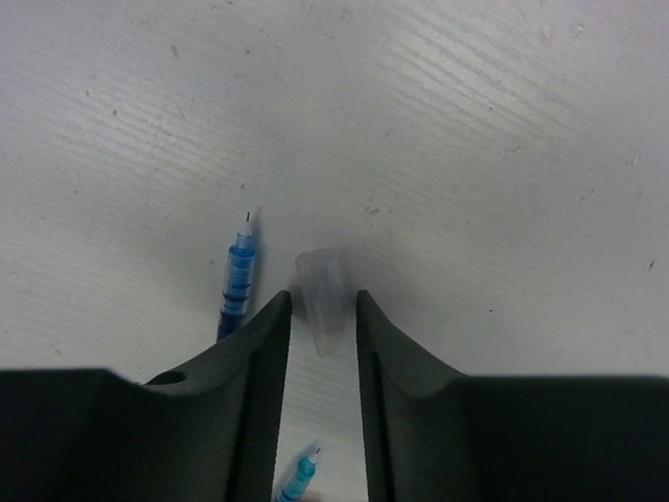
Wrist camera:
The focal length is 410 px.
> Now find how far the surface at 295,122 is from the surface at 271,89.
~1.2 centimeters
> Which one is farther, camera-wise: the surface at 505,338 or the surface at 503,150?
the surface at 505,338
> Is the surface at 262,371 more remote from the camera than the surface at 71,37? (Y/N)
N
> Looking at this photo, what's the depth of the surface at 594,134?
~12.6 centimeters
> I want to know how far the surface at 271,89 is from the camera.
~12.2 centimeters
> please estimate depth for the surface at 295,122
~12.6 centimeters
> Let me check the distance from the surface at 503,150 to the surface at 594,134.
~2.8 centimeters
